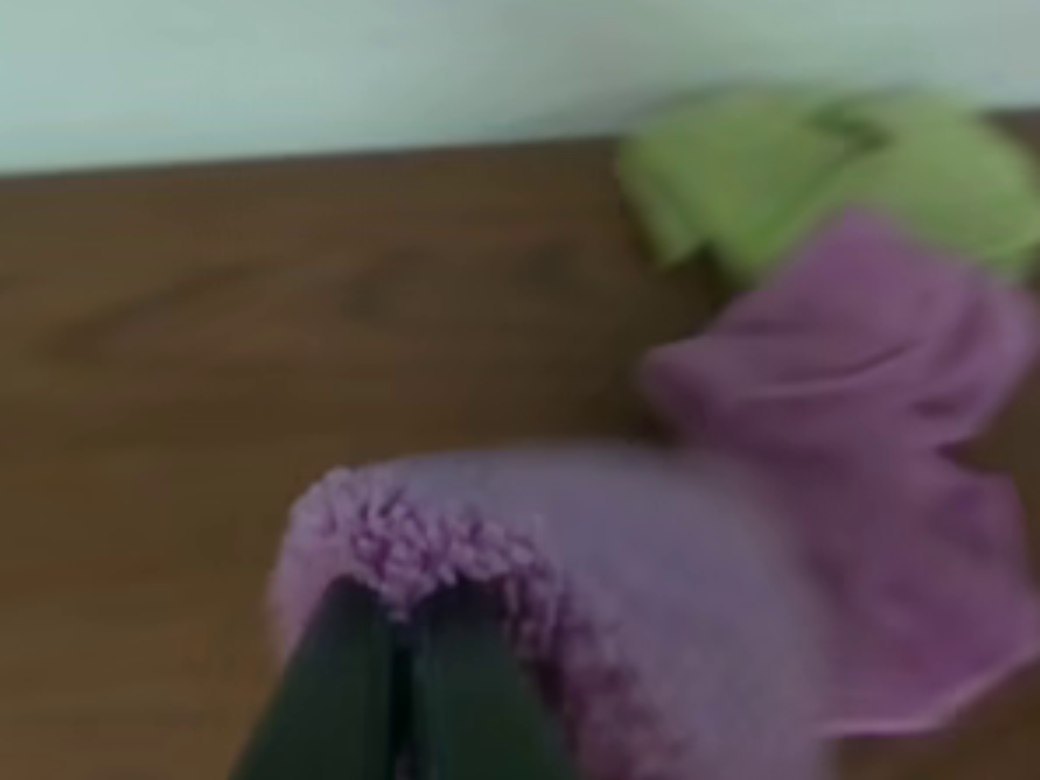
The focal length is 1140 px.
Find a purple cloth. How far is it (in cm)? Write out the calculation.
Pixel: (852, 372)
Edges: (790, 261), (1019, 666)
Size in the image = sqrt((1019 - 790)^2 + (666 - 261)^2) = 465 px
True size ≈ 17.9 cm
Distance from the camera = focal length * true size / size in the image = 1140 * 17.9 / 465 = 43.9 cm
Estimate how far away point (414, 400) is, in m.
0.520
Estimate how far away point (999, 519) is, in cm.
47.3
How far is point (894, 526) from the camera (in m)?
0.441
